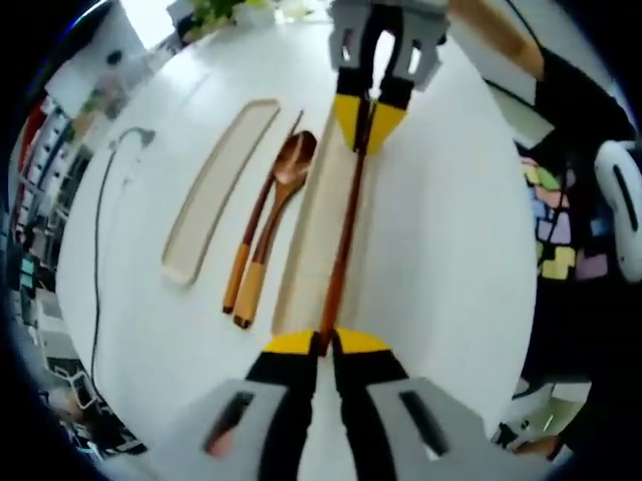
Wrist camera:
the lid located at (216, 190) camera distance ... 19 cm
distance the long case tray located at (306, 241) to the spoon located at (280, 195) ... 5 cm
depth to the long case tray located at (306, 241) ... 17 cm
distant one of the point at (397, 104), the point at (439, 174) ... The point at (439, 174)
camera depth of the spoon located at (280, 195) ... 18 cm
the point at (152, 188) distance from viewpoint ... 21 cm
distance from camera to the point at (341, 201) ... 17 cm
